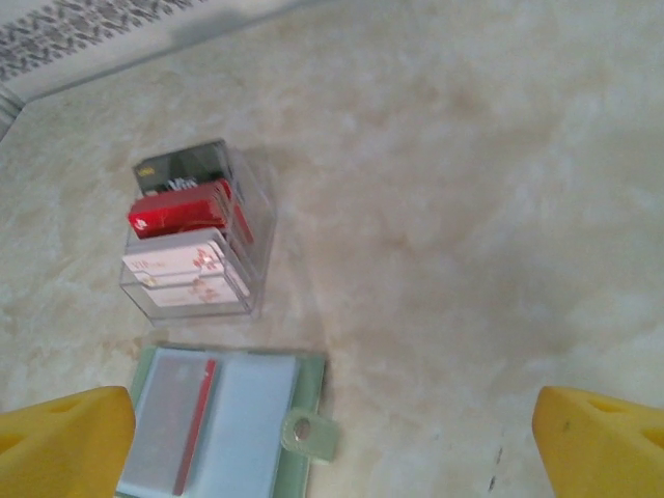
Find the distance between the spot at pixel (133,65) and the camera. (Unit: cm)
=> 62.7 centimetres
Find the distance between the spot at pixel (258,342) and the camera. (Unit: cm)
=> 29.5 centimetres
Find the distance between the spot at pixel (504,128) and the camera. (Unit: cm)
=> 30.0 centimetres
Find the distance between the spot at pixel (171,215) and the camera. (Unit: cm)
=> 30.6 centimetres
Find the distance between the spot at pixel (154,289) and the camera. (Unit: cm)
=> 31.4 centimetres
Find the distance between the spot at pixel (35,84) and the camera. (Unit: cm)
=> 71.4 centimetres
